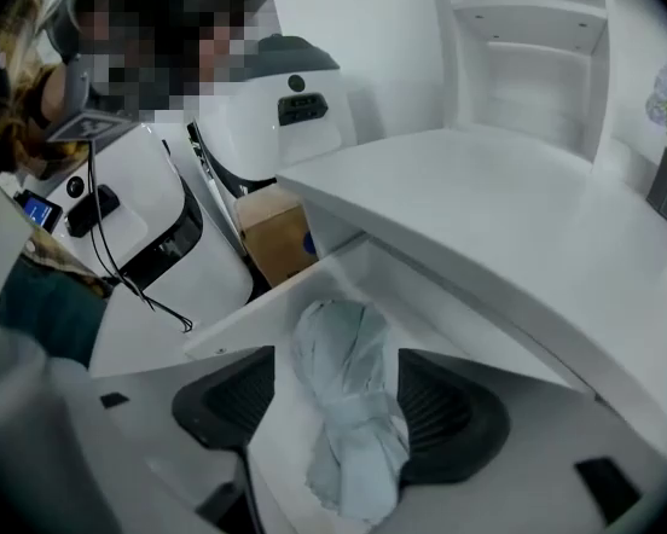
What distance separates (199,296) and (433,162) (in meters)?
0.616

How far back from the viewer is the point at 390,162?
14.8 centimetres

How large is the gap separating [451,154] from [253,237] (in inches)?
11.63

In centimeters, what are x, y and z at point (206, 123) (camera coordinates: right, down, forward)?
(-39.8, -43.8, 40.1)

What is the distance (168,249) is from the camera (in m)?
0.415

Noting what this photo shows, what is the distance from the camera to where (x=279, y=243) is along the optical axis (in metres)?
0.319

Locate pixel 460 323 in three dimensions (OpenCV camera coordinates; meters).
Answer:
(0.145, 0.066, 0.181)

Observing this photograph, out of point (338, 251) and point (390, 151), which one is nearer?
point (390, 151)

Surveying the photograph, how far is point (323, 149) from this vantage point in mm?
528

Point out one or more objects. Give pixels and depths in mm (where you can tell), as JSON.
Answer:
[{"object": "folded pale blue-grey umbrella", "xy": [348, 406]}, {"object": "open white drawer", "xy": [265, 303], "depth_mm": 211}]

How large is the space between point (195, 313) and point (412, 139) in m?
0.665

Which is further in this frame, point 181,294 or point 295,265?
point 181,294

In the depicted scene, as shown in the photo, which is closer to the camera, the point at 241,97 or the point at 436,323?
the point at 436,323

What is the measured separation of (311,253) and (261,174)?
0.309 metres

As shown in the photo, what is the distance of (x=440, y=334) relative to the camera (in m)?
0.220

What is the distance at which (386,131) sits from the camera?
625 millimetres

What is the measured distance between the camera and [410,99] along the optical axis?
0.459 metres

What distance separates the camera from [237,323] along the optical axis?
0.202m
